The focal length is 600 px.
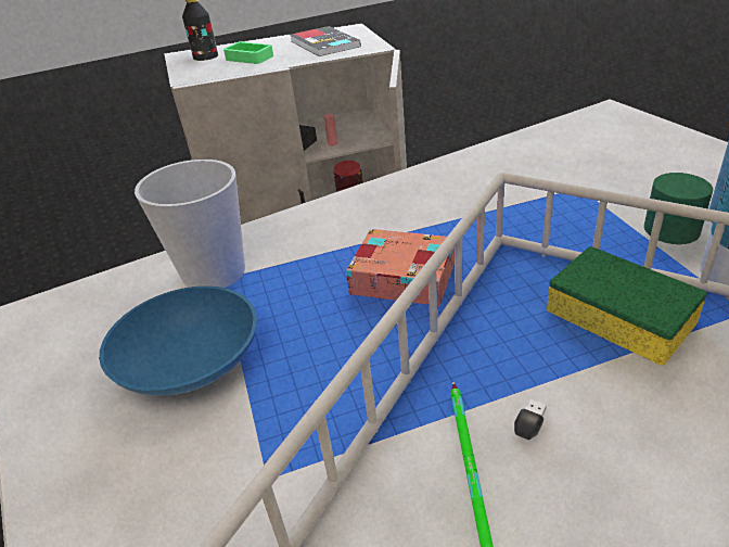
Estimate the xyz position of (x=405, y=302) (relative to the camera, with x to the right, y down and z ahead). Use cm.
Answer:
(2.7, 1.9, 39.7)

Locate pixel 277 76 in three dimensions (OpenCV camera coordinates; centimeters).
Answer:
(-20.5, -46.7, 143.5)

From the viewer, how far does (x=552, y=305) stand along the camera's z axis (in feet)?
1.571

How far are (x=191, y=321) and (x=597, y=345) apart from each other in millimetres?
332

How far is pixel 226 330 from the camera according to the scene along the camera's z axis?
502 mm

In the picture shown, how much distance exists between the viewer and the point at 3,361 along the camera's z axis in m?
0.508

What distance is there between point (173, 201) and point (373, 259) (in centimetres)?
19.4

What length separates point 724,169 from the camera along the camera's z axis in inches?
21.27

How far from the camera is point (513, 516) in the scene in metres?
0.349

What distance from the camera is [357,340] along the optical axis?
485 mm

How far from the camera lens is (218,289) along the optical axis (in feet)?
1.674

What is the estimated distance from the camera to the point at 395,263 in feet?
1.700

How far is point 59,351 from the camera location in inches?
20.16

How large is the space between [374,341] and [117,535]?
192 millimetres

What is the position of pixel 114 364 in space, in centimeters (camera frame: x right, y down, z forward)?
(-18.7, 6.8, 46.4)
